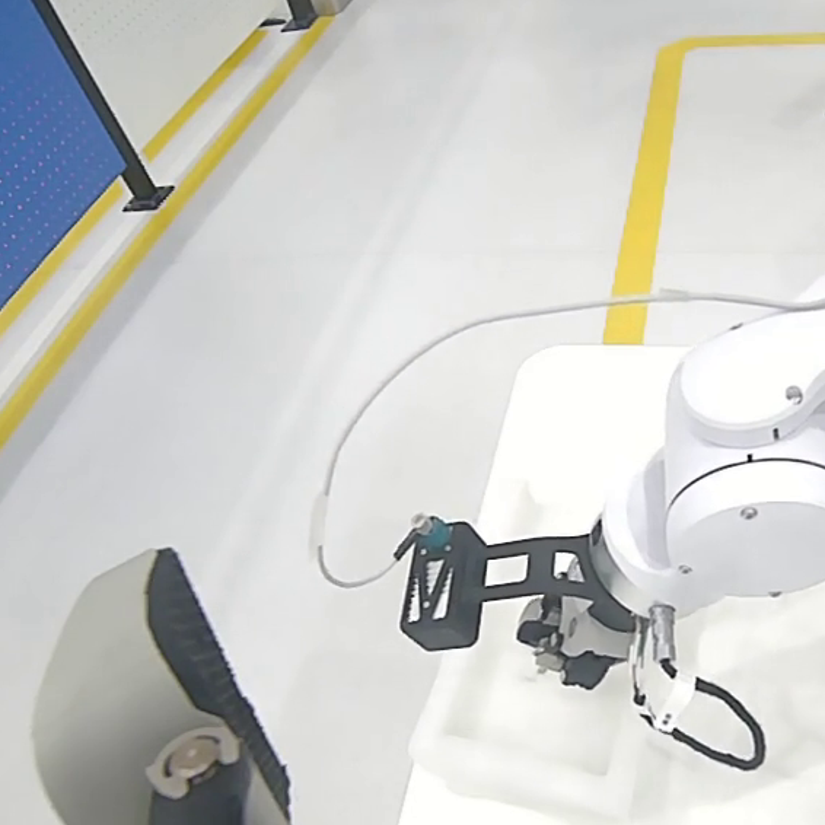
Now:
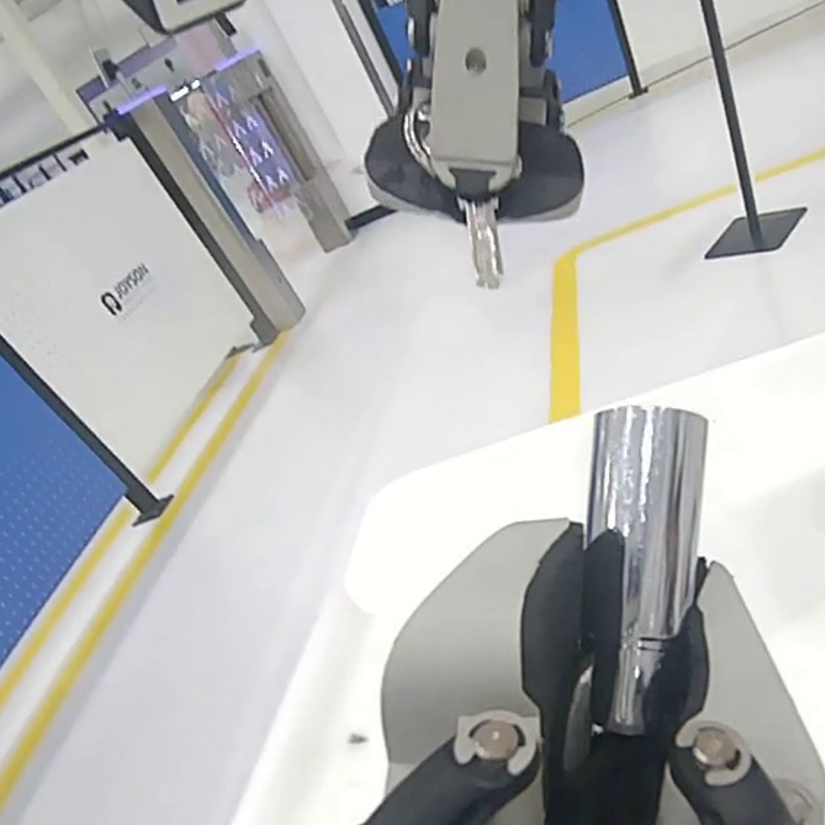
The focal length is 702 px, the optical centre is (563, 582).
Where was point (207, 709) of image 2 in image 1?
[207, 453]
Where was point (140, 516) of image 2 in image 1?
[134, 202]
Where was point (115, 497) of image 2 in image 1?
[112, 173]
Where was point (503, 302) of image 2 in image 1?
[593, 80]
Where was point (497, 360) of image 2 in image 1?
[574, 153]
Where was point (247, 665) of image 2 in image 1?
[254, 419]
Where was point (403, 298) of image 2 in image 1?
[474, 27]
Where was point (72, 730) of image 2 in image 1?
[50, 432]
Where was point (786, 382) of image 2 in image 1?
out of view
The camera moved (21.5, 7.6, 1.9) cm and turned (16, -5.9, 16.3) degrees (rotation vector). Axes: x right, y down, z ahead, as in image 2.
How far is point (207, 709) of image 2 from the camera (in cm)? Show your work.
In image 1: (207, 453)
Lens distortion: small
Without the rotation = (207, 453) rotated by (-16, 5.9, -16.3) degrees = (298, 741)
Parallax in x = 298 - 207 = 91 px
Pixels from centre = 298 - 563 = -265 px
Depth = (focal length · move right - pixels from centre · move ahead) / parallax = (702 · 21.5 - (-265) · 1.9) / 91 = (15093 - (-503.5)) / 91 = 15596.5 / 91 = 171.4 cm
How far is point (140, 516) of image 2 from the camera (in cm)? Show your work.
In image 1: (134, 202)
Lens distortion: too large to triangulate
Estimated depth ≈ 274.7 cm
